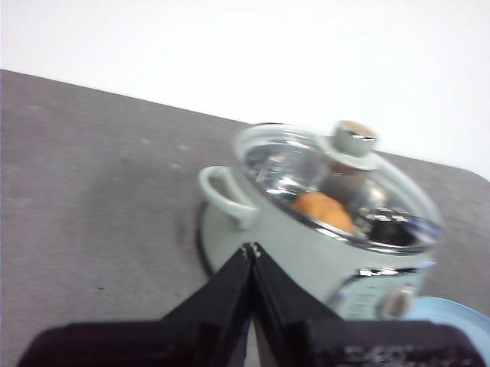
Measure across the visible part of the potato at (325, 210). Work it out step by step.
Actual size ≈ 6.6 cm
Opposite edges: (299, 196), (353, 225)
Size in pixels = √((353 - 299)² + (225 - 196)²) = 61 px
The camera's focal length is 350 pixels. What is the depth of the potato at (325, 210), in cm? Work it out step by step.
Distance from the camera = focal length × actual size / size in pixels = 350 × 6.6 / 61 = 37.9 cm
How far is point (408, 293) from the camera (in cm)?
29.9
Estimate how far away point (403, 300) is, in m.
0.301
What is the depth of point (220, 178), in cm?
34.7
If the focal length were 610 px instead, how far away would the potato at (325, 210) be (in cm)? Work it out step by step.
Distance from the camera = focal length × actual size / size in pixels = 610 × 6.6 / 61 = 66.0 cm
